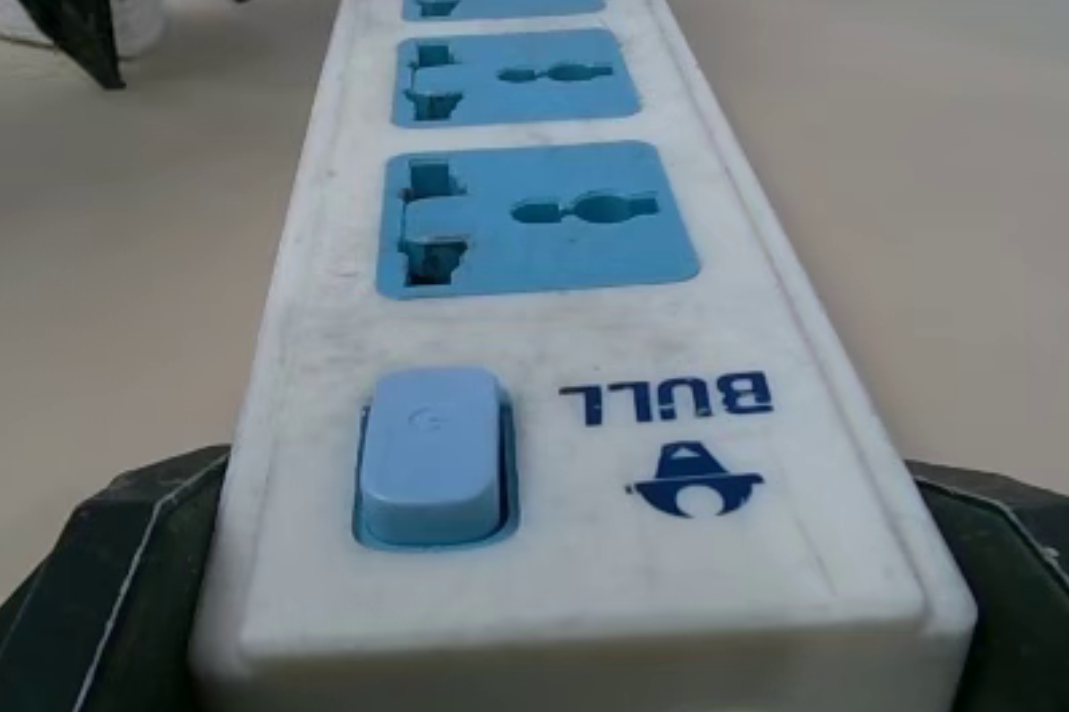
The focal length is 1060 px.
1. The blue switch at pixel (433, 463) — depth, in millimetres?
~81 mm
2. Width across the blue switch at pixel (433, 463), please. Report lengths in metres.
~0.011 m
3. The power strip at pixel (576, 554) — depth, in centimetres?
~7.7 cm
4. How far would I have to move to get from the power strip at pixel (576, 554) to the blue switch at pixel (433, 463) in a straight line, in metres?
~0.013 m
